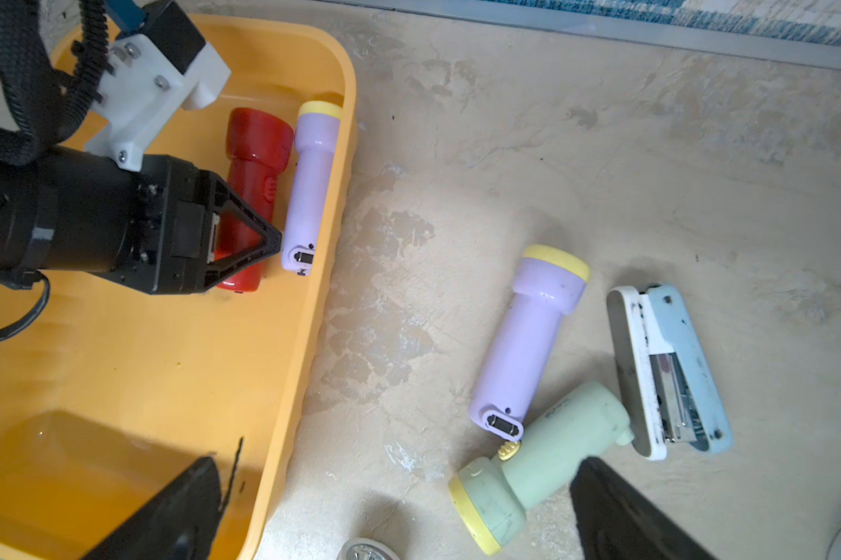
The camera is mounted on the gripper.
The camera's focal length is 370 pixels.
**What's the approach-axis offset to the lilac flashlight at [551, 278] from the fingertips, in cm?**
About 15.2 cm.

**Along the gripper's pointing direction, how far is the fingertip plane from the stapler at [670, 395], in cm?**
About 11.9 cm.

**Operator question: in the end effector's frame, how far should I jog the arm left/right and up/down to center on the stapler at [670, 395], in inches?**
Right by 6.9 in; down by 3.3 in.

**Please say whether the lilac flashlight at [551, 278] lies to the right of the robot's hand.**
Yes.

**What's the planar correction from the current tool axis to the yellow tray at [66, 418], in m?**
Left by 0.283 m; down by 0.150 m.

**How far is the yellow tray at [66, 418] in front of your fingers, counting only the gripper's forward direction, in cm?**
About 16.1 cm.

